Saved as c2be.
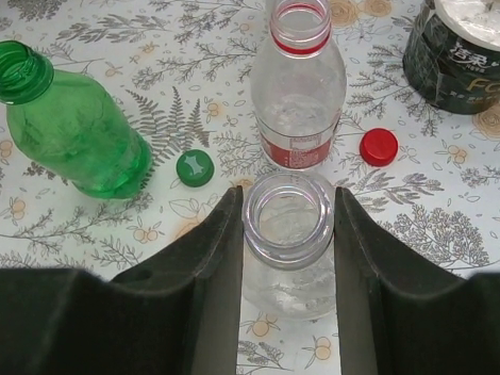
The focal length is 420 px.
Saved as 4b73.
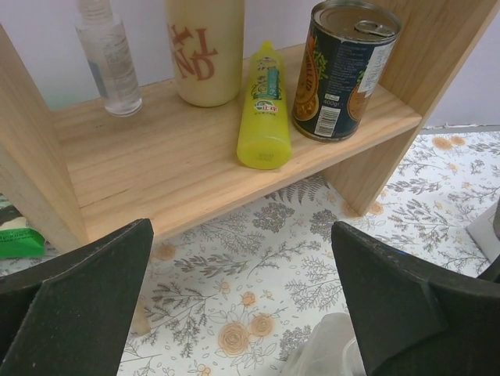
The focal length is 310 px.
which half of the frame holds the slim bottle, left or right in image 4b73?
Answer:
Left
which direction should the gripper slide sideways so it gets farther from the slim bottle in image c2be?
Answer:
Right
